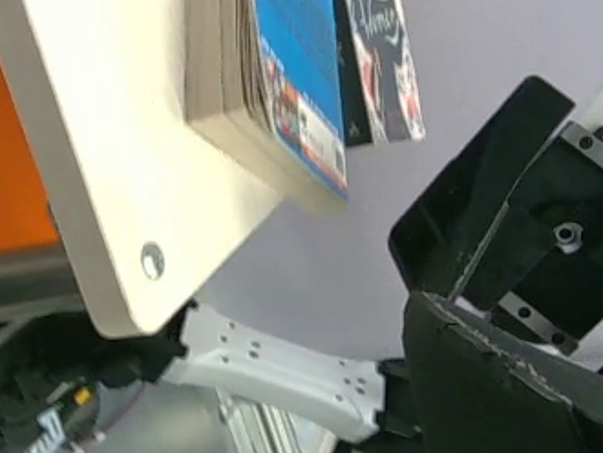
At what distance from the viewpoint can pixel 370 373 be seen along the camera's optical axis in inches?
26.20

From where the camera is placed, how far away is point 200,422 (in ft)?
2.978

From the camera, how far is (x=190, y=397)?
2.947 ft

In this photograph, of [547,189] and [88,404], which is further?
[88,404]

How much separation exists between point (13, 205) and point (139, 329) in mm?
288

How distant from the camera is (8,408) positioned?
22.79 inches

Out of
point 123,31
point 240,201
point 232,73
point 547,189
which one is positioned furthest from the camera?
point 547,189

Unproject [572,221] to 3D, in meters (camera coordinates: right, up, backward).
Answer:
(0.125, 0.002, -0.349)

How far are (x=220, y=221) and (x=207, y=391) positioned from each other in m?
0.706

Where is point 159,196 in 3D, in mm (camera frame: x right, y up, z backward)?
(-47, 10, -236)

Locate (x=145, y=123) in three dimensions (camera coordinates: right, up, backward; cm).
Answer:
(-5.2, 3.4, -23.4)

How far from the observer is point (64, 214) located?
20.7 cm

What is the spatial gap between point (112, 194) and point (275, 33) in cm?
12.1

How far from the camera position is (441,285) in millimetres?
293

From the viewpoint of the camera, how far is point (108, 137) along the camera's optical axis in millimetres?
213

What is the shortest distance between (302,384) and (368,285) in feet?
0.897

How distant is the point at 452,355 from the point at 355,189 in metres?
0.720

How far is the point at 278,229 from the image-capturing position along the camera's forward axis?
0.889 m

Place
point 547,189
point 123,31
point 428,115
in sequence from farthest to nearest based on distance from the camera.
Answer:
point 428,115 > point 547,189 > point 123,31

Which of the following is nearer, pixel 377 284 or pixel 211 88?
pixel 211 88

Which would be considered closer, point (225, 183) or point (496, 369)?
point (496, 369)

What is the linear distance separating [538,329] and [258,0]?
20.4 cm

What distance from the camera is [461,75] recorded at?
769mm
